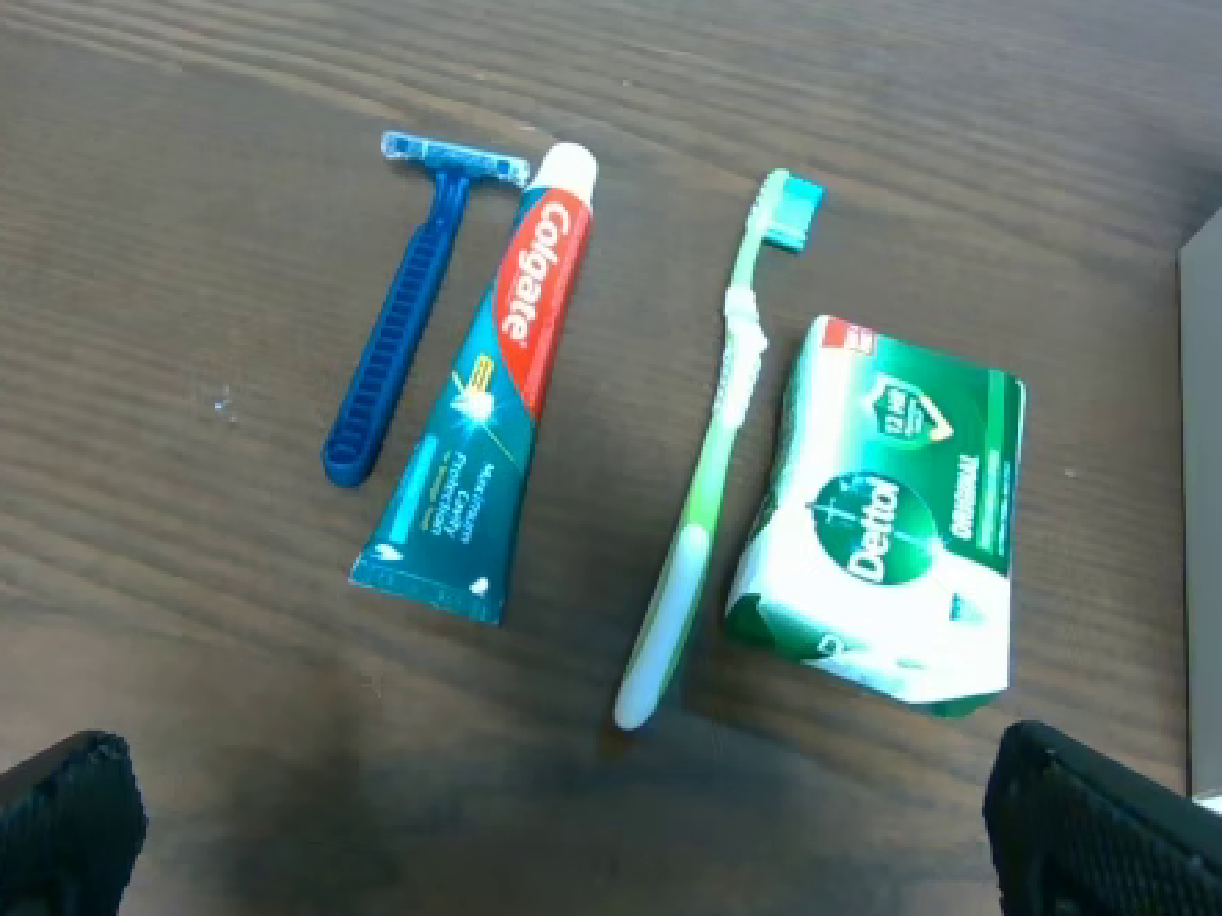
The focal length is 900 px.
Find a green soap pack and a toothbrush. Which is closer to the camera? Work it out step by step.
Green soap pack: at (870, 589), depth ≈ 18.6 cm
Toothbrush: at (790, 197), depth ≈ 27.8 cm
Comparison: 18.6 < 27.8
Answer: green soap pack
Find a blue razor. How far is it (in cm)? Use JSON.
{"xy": [459, 164], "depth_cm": 27.1}
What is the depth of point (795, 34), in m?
0.338
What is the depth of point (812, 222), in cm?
28.4
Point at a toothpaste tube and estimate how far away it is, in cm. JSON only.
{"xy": [434, 555], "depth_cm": 20.3}
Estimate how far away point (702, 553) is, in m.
0.214
